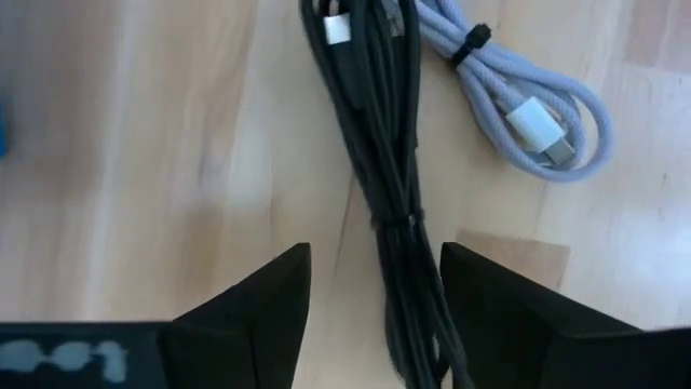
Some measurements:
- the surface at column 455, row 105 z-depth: 13.0 cm
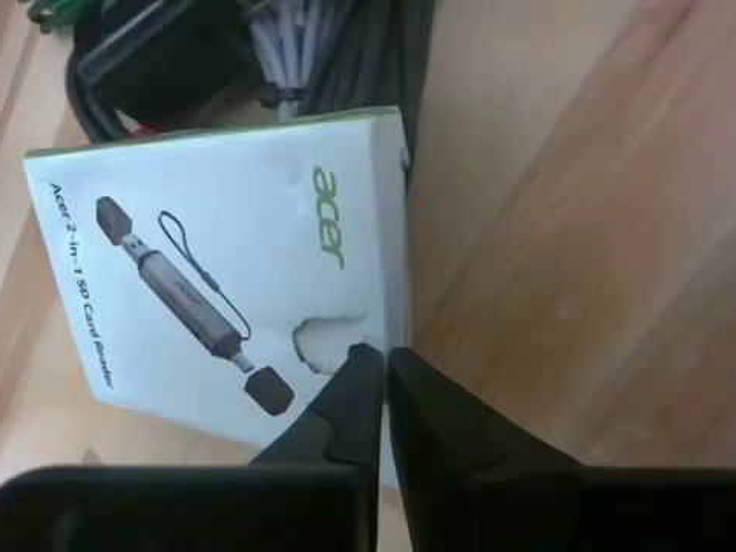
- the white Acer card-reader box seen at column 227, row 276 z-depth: 12.2 cm
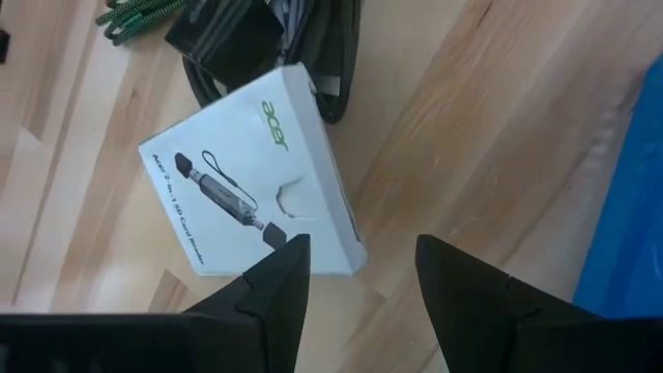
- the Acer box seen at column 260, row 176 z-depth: 14.2 cm
